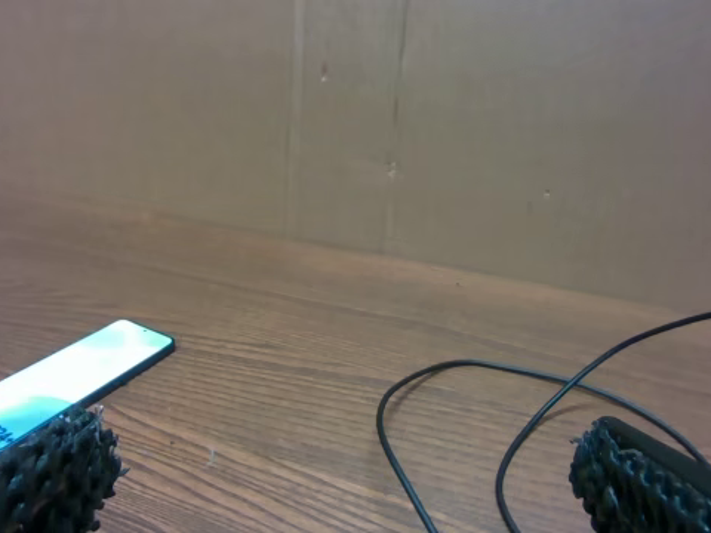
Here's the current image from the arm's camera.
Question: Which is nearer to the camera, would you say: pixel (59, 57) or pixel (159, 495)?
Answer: That would be pixel (159, 495).

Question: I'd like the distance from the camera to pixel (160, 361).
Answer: Looks like 418 millimetres.

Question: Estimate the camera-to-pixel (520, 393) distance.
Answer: I'd say 406 millimetres.

